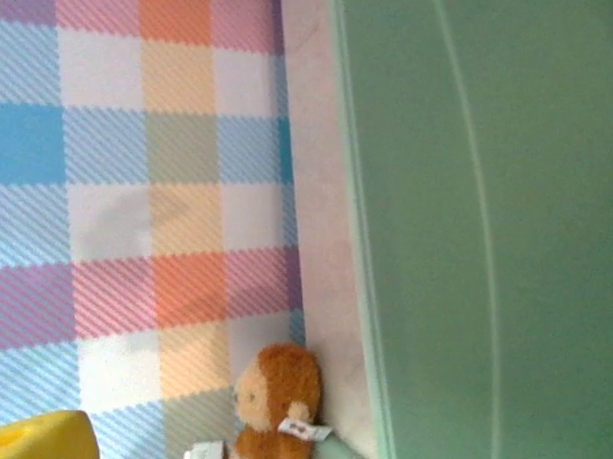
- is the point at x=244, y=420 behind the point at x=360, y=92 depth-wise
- Yes
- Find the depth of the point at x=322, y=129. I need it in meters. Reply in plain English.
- 0.599 metres, roughly.
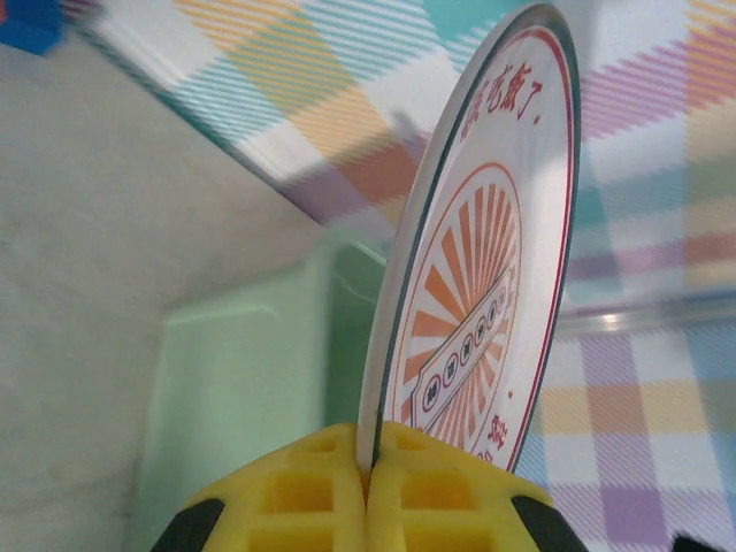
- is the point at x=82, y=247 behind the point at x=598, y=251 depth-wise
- No
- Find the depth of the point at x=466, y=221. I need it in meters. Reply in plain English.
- 0.131 metres, roughly.
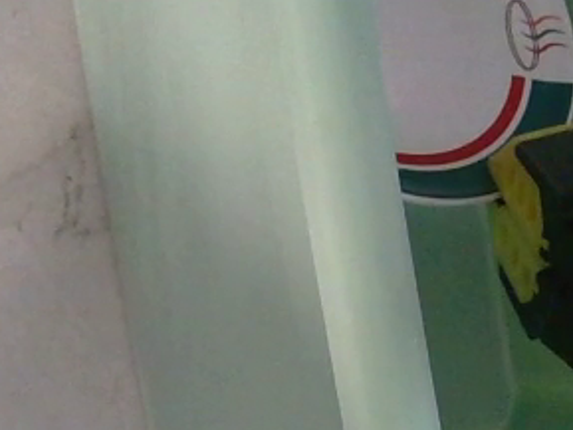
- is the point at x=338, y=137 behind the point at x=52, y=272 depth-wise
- No
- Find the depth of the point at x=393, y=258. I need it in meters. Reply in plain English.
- 0.132 metres, roughly.
